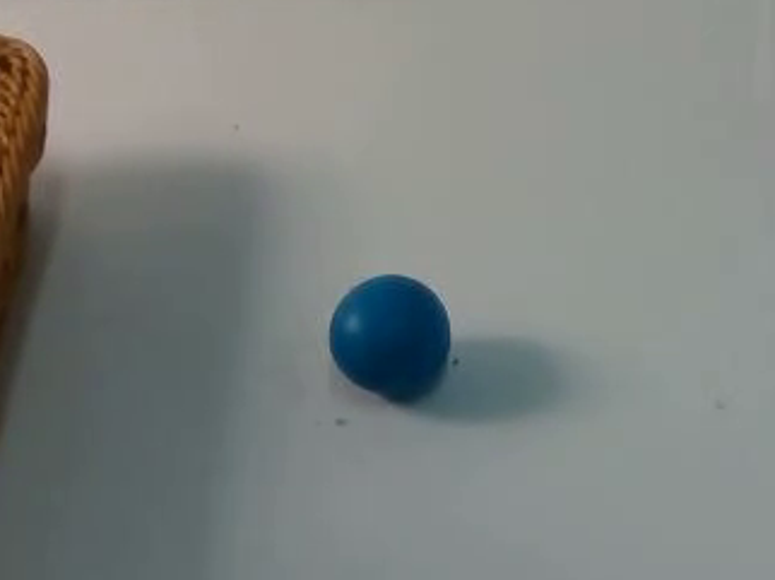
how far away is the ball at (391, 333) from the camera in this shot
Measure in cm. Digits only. 50.6
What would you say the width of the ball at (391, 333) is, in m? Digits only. 0.041
